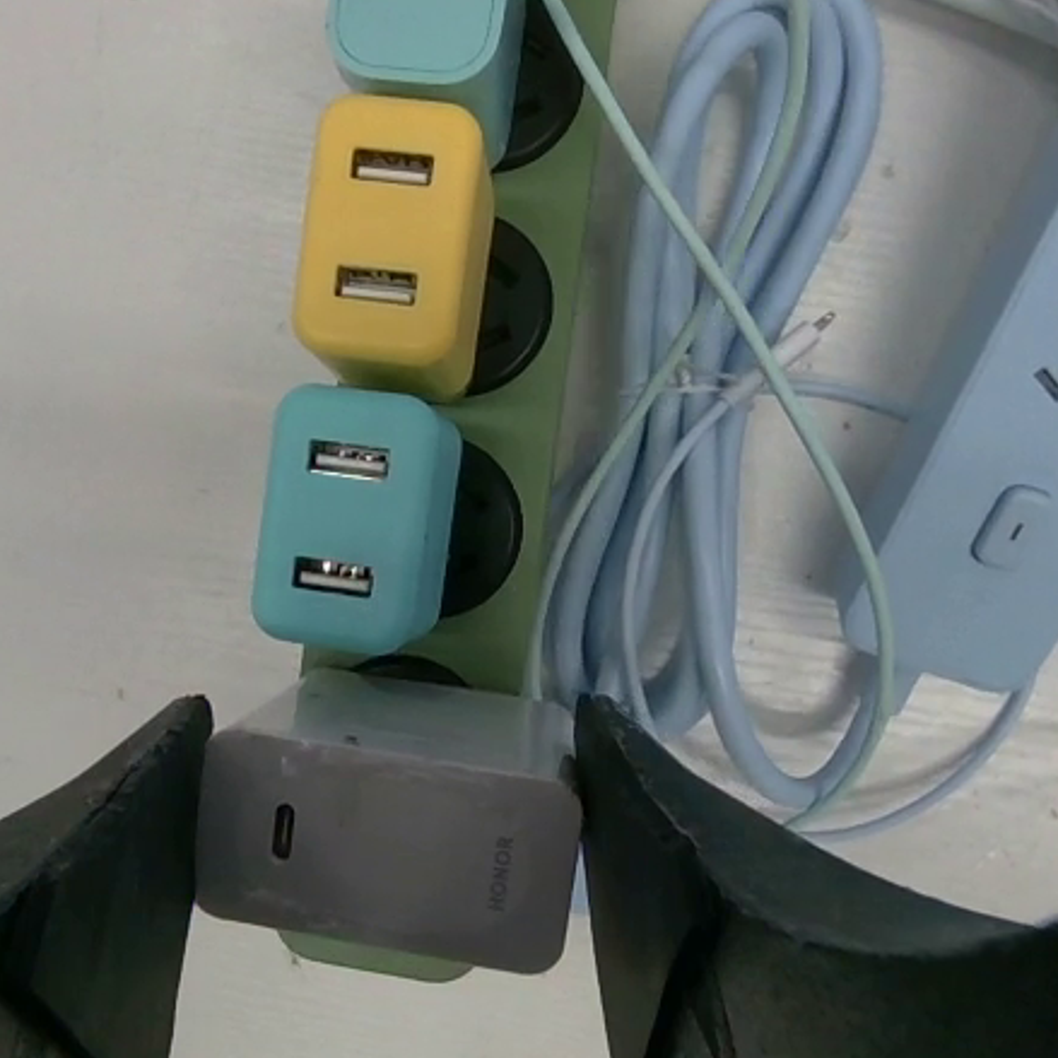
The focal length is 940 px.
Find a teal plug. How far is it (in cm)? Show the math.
Position in the image: (360, 529)
Opposite edges: (338, 651), (375, 391)
Apparent span = sqrt((375 - 338)**2 + (651 - 391)**2) = 263 px
True span ~ 4.0 cm
Depth = focal length * true span / apparent span = 940 * 4.0 / 263 = 14.3 cm
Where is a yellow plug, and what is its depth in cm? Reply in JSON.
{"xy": [389, 247], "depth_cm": 14.0}
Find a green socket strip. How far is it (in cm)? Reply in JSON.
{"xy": [545, 427], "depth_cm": 18.5}
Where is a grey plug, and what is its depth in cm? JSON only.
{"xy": [389, 837], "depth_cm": 12.2}
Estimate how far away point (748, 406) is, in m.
0.217
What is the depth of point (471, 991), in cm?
26.8
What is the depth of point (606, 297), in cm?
22.8
